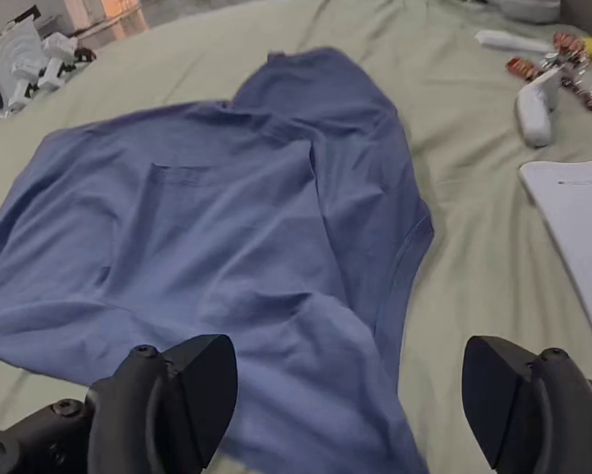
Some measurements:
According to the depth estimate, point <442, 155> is 27.1 cm from the camera.
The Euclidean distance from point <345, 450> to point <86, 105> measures 74.6 cm.
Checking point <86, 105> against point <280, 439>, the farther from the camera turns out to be point <86, 105>.
